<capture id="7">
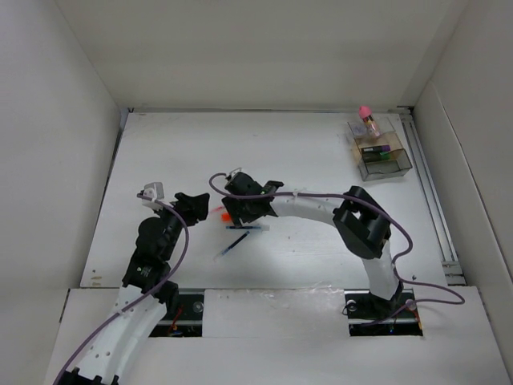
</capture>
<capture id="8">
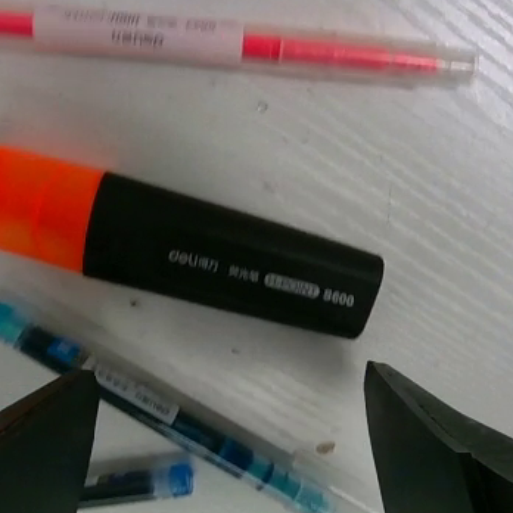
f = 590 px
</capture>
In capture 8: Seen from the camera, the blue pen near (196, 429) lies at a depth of 6.5 inches.
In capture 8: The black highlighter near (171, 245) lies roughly 1.5 inches from the fingertips.
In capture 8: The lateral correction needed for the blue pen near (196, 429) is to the left.
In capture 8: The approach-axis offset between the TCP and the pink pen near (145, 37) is 2.2 inches.
